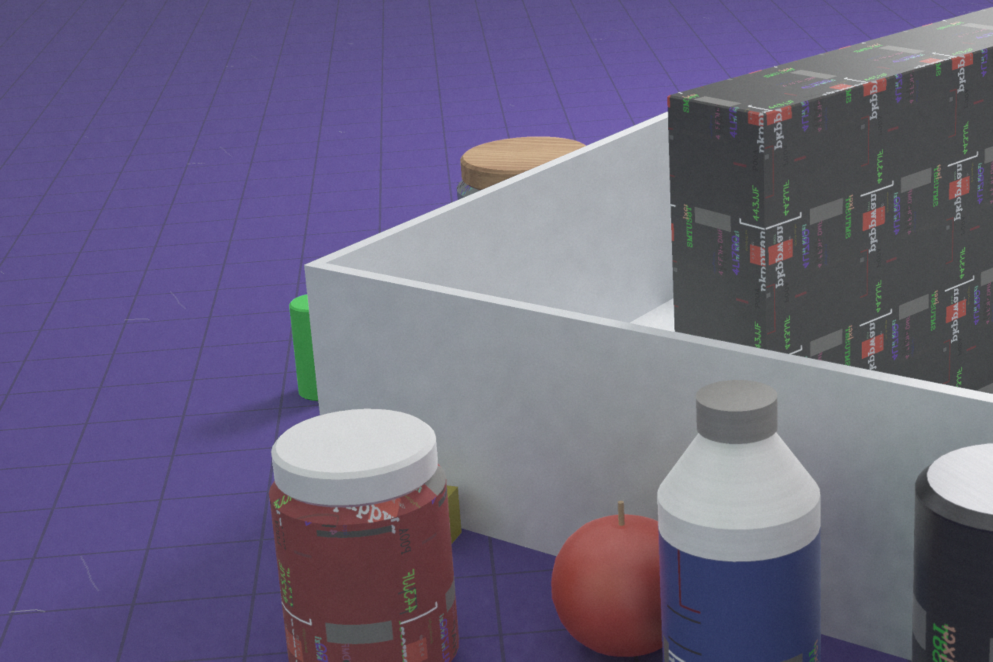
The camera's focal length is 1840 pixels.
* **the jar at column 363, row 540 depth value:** 28.1 inches
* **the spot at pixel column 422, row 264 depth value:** 37.6 inches
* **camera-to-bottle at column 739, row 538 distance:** 26.3 inches
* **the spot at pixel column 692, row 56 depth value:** 71.8 inches
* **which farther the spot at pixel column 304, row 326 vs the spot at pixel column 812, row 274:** the spot at pixel column 304, row 326
